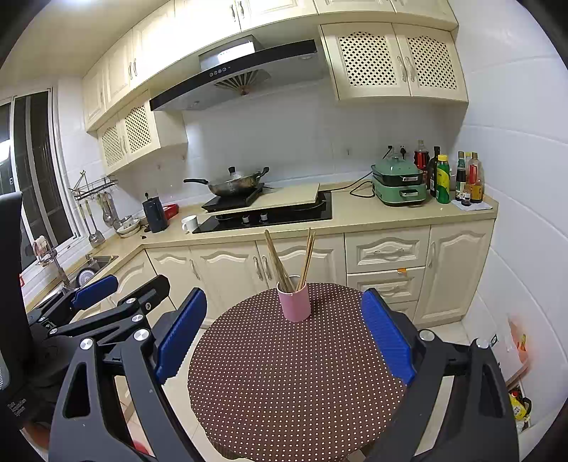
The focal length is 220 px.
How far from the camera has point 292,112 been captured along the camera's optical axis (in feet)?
4.077

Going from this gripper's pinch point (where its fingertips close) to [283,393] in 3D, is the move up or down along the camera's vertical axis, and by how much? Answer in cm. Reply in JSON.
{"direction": "down", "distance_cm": 31.6}

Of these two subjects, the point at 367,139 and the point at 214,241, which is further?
the point at 367,139

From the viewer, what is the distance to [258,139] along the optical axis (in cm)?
136.4

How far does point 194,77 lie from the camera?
2.570 ft

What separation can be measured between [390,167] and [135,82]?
156.7 centimetres

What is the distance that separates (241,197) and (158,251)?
642 millimetres

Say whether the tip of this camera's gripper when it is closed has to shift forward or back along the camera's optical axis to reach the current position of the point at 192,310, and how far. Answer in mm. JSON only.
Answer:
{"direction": "back", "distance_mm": 27}

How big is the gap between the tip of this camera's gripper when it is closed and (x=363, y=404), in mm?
399

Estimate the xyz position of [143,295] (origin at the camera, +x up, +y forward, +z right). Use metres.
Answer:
(-0.046, 0.129, -0.101)

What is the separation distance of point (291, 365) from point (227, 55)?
1311 mm

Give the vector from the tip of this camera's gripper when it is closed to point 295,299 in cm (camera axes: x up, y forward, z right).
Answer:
(-13.9, 41.9, 3.1)

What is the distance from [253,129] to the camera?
4.394 feet

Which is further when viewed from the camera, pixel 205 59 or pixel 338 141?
pixel 338 141

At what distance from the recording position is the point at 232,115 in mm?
1319

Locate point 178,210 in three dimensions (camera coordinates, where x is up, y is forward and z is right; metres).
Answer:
(0.183, 1.697, -0.890)

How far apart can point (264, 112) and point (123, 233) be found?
1420 mm

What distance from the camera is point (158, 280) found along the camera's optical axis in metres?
0.149

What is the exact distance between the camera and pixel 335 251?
96.1 cm

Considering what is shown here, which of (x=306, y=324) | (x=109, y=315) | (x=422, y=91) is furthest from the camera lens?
(x=422, y=91)

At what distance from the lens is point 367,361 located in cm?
41.3

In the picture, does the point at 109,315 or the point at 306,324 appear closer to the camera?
the point at 109,315

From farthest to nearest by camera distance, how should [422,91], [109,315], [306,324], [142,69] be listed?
[142,69] > [422,91] > [306,324] > [109,315]

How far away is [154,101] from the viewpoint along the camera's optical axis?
2.825 feet

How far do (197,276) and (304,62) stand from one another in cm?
128.8

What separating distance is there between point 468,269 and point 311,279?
34.44 inches

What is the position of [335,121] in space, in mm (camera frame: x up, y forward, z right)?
(687, 1216, 322)
